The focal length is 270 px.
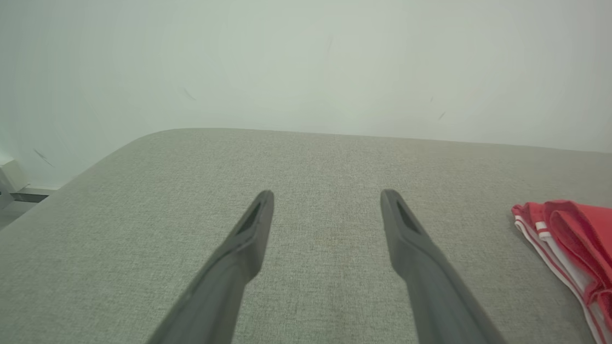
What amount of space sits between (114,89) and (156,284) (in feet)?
1.930

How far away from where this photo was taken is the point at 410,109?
59.7 cm

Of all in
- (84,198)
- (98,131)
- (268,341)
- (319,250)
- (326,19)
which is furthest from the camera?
(98,131)

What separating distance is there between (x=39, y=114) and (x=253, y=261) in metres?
0.857

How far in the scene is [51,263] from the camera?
0.220 m

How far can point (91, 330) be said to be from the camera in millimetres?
172

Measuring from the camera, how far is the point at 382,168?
13.15 inches

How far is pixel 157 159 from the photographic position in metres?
0.375

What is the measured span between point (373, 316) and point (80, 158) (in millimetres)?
830

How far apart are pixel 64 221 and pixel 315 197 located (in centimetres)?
25.3

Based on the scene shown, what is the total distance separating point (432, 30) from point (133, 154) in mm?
576

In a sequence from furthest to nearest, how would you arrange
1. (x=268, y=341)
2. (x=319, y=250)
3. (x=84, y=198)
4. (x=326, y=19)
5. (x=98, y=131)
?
(x=98, y=131), (x=326, y=19), (x=84, y=198), (x=319, y=250), (x=268, y=341)

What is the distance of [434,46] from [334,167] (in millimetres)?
392

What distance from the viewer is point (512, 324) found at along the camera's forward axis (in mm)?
165

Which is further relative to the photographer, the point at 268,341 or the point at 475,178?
the point at 475,178

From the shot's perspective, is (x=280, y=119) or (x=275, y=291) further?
(x=280, y=119)

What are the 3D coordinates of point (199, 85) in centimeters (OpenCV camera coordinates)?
(-23.2, -18.9, 60.8)

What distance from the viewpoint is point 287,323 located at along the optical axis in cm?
17.3

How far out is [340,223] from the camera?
246 mm

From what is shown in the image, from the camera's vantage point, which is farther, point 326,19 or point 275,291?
point 326,19

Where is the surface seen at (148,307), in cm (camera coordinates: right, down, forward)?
(-11.2, 9.6, 18.6)

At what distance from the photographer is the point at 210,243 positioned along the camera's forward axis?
0.231 m

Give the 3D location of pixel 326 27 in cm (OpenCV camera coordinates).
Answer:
(4.2, -28.7, 54.0)
